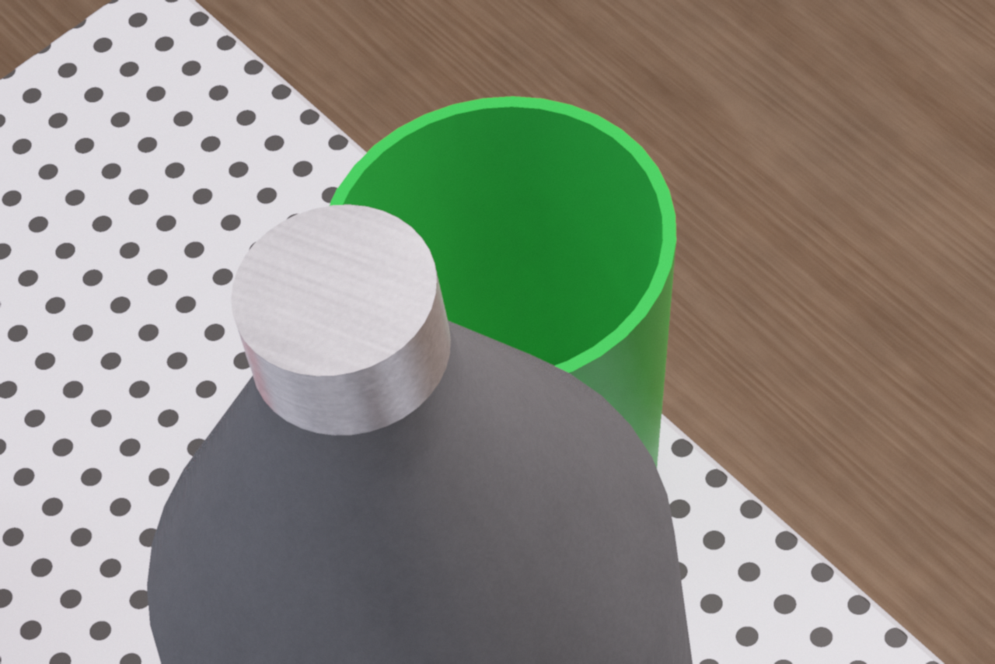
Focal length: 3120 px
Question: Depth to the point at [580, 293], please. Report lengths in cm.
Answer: 77

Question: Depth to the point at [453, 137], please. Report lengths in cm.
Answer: 74

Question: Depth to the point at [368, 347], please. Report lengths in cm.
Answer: 44

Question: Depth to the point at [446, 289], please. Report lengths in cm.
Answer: 77

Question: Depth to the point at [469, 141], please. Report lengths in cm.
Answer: 74

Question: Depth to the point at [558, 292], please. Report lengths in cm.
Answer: 78

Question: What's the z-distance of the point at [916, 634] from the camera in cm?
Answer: 177

